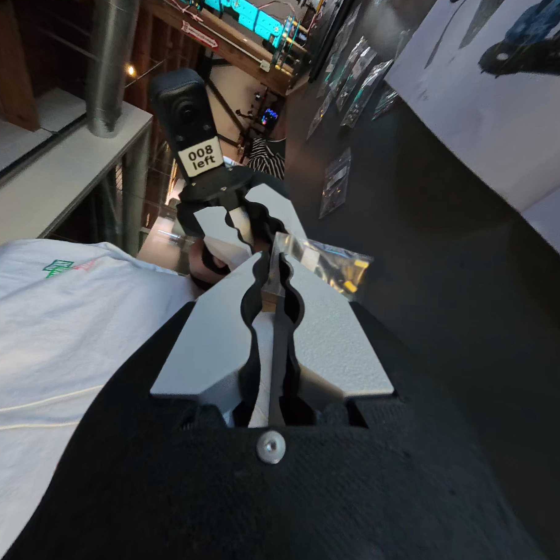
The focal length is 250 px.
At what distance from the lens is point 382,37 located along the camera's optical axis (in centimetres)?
25.9

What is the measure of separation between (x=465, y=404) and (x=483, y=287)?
45 mm

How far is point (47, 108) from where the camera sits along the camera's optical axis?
286.0 centimetres

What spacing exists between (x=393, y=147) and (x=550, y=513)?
0.20 meters

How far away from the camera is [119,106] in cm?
294.3

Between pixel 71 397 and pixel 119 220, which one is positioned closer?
pixel 71 397

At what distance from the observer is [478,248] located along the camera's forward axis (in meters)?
0.11

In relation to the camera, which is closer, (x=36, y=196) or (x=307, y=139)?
(x=307, y=139)

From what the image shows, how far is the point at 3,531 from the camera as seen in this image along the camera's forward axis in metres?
0.13

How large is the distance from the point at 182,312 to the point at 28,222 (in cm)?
301.6

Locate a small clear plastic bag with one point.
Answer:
(331, 266)

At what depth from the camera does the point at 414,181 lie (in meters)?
0.15

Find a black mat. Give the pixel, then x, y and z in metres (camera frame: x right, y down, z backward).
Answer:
(427, 267), at (0.074, -0.007, -0.125)

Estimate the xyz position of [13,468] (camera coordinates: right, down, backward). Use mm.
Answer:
(-160, 113, -148)

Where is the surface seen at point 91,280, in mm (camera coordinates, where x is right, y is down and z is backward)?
(-194, -1, -250)

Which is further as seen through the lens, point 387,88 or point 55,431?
point 387,88

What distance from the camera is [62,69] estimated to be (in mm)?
3036

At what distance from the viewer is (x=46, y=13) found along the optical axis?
2.43 meters

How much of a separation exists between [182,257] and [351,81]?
2984mm
